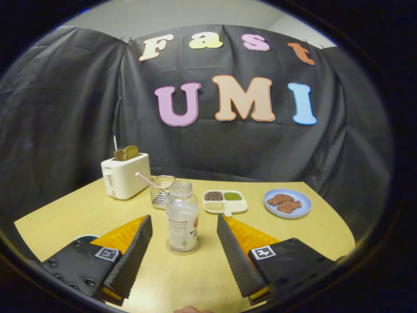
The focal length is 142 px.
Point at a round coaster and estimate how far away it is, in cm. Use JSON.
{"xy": [183, 250], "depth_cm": 25.2}
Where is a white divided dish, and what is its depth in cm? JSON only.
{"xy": [224, 202], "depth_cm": 44.5}
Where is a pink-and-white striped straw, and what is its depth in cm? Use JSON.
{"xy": [145, 180], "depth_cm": 40.7}
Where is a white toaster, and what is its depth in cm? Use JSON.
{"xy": [125, 175], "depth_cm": 48.1}
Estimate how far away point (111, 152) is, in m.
0.940
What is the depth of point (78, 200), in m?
0.448
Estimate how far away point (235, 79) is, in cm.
64.1
